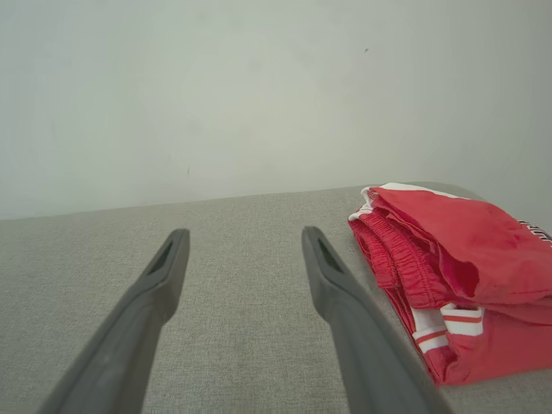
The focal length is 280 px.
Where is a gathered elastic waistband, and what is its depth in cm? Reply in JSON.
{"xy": [399, 259], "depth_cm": 22.1}
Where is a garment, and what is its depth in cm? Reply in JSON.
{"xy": [491, 269], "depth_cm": 17.6}
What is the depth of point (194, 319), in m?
0.25
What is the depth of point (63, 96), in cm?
56.4
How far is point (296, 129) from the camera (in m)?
0.60
